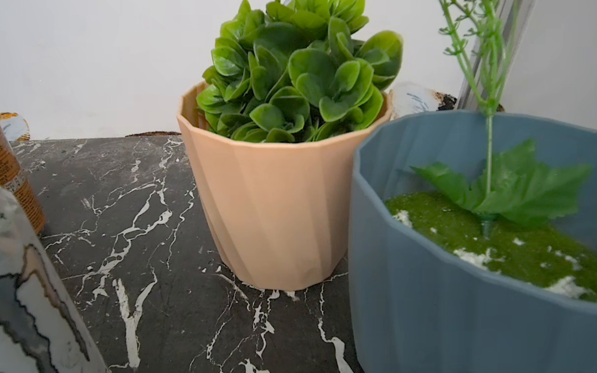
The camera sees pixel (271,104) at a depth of 18.5 cm.
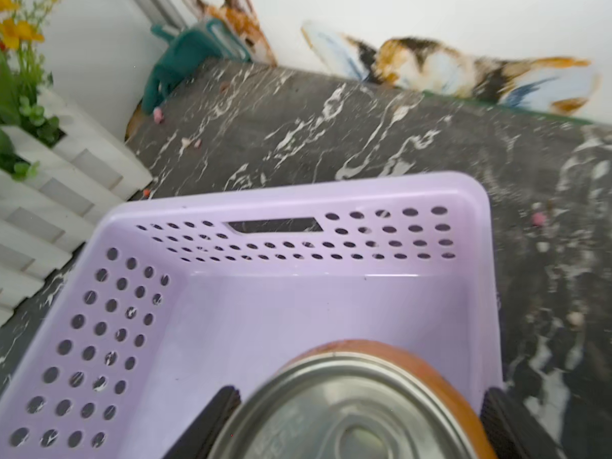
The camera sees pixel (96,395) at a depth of 26.9 cm.
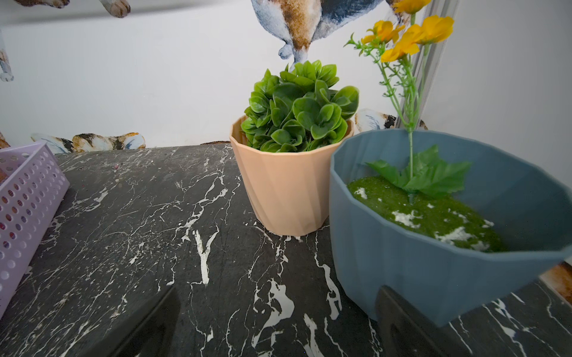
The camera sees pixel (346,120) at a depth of 18.7 cm.
